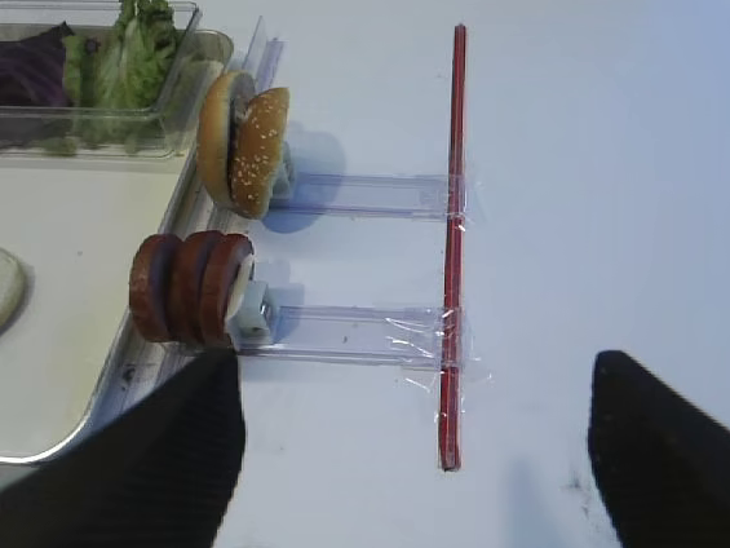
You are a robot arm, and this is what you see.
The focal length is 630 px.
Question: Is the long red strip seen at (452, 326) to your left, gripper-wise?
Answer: No.

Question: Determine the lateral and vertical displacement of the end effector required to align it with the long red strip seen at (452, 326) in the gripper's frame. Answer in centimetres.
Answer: Shift 2.4 cm to the right and 13.2 cm down.

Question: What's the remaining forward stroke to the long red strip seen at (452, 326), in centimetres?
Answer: 24.6 cm ahead.

